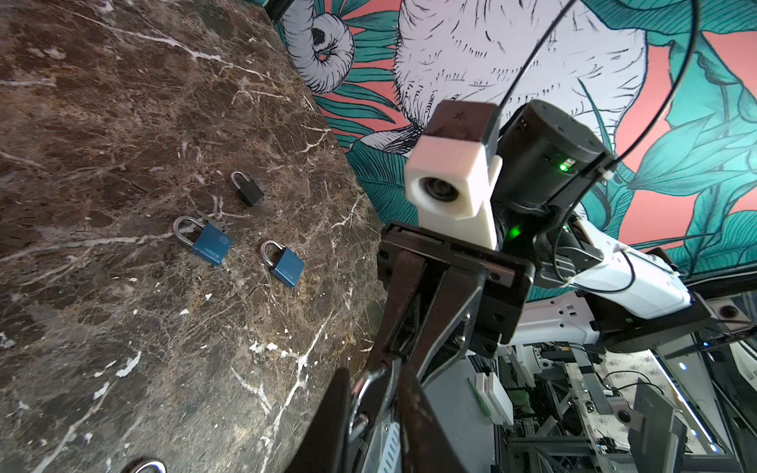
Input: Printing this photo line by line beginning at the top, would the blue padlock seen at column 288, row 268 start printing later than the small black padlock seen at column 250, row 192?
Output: Yes.
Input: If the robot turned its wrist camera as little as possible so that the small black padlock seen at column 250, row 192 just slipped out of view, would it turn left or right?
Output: Right.
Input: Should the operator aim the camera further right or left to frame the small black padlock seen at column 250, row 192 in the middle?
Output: Left.
